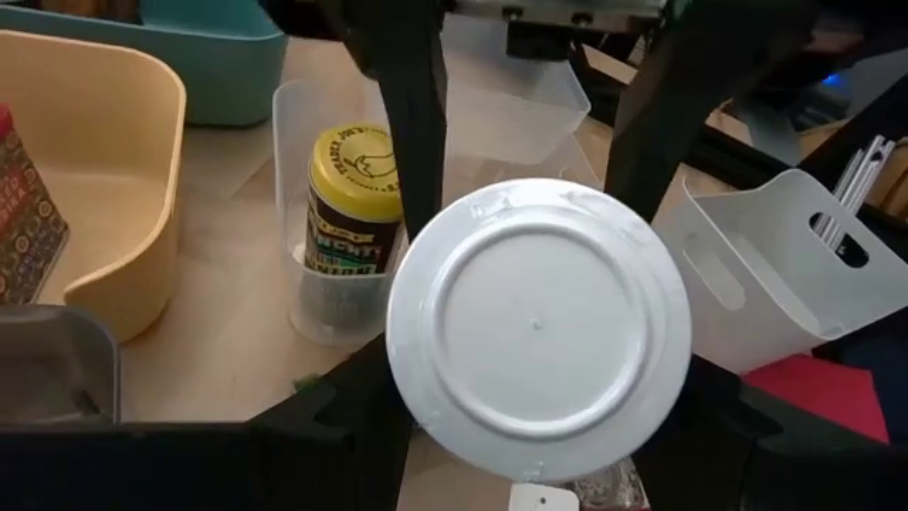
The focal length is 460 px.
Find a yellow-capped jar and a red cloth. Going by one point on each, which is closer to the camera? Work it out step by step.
Yellow-capped jar: pixel (355, 189), depth ≈ 18.1 cm
Red cloth: pixel (827, 388), depth ≈ 34.8 cm
Depths: 18.1 < 34.8
Closer: yellow-capped jar
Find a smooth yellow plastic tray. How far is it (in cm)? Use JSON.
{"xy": [92, 94], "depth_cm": 24.1}
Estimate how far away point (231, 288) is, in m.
0.261
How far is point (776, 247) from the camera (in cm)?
43.4
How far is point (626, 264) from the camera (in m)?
0.066
